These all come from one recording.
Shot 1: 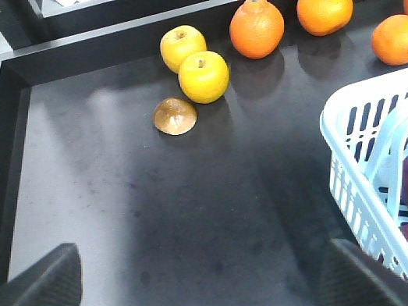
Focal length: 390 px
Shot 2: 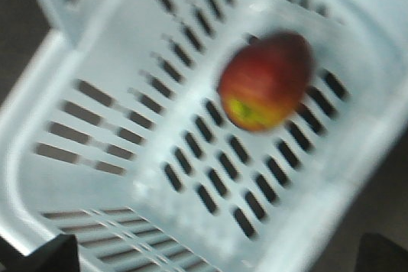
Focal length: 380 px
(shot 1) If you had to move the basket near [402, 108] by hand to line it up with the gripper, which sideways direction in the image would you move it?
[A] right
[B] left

B

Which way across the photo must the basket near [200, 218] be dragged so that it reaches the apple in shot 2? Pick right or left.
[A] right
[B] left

A

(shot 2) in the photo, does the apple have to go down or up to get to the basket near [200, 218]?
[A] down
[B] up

A

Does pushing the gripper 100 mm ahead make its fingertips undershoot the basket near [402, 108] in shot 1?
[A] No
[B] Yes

B

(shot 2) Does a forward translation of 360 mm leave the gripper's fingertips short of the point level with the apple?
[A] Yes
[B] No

B

